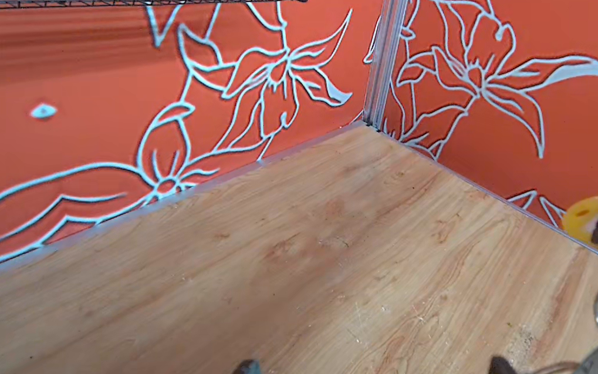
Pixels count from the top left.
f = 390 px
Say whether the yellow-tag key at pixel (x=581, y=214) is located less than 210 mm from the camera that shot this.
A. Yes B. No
A
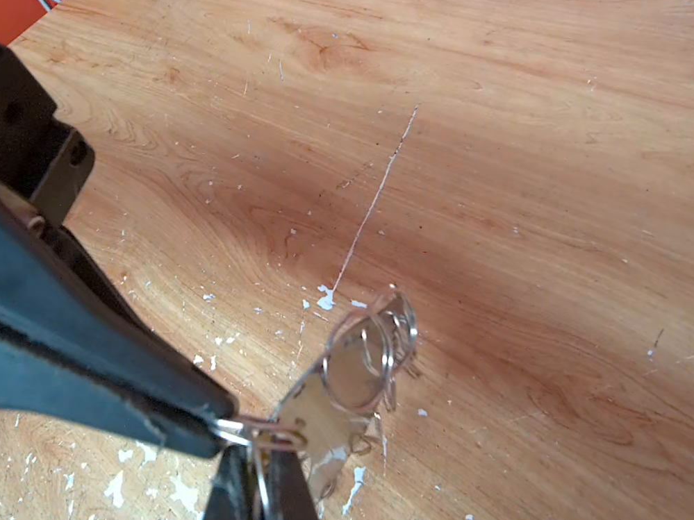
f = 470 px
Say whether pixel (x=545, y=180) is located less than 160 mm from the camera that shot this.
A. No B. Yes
A
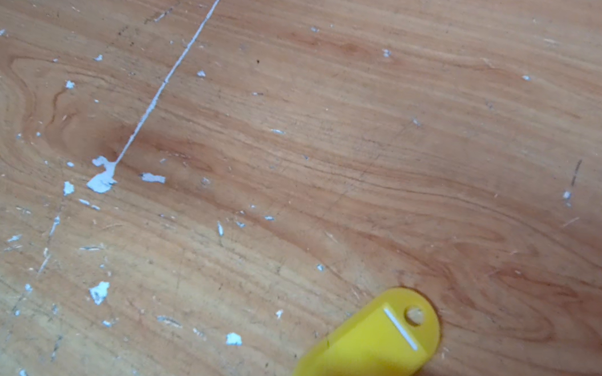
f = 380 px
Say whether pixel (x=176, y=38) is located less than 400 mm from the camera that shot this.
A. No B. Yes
B
